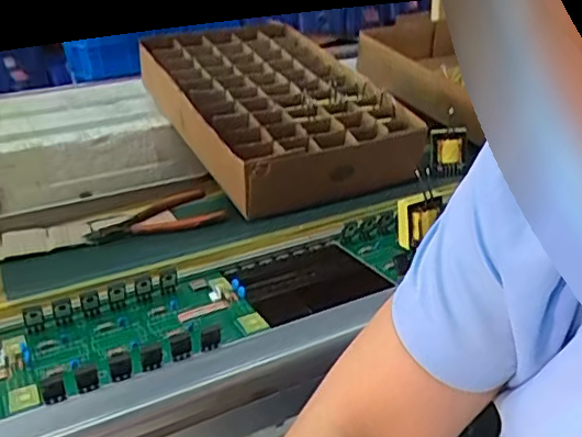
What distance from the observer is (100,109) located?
3.193ft

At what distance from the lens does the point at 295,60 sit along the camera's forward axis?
928mm

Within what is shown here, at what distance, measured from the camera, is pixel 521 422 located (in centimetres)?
28.3

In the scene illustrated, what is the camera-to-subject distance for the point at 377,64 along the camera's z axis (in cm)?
102.8

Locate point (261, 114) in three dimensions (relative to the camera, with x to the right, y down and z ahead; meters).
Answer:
(-0.036, -0.130, 0.772)

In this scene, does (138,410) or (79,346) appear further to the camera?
(79,346)

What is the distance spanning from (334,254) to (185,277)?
17.0 cm

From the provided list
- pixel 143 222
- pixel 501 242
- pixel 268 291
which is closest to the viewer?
pixel 501 242

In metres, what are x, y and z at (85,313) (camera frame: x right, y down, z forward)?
(-0.179, 0.082, 0.537)

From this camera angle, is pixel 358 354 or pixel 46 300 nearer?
pixel 358 354

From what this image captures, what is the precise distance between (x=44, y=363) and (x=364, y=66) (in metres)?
0.75

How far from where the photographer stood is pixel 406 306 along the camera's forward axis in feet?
1.00

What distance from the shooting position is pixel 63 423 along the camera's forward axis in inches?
16.00

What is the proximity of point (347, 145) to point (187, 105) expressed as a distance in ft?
0.80

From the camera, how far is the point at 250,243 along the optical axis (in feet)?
2.08

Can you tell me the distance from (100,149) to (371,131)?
1.255 feet

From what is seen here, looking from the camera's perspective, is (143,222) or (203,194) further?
(203,194)

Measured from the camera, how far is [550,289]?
0.26 m

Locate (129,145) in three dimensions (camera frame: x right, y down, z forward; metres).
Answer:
(-0.230, -0.104, 0.878)

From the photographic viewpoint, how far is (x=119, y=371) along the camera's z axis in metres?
0.45

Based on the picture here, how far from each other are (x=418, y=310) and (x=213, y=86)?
633mm

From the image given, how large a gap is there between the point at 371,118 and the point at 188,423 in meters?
0.50

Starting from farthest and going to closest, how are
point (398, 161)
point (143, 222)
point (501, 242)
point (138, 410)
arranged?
point (398, 161) > point (143, 222) > point (138, 410) > point (501, 242)
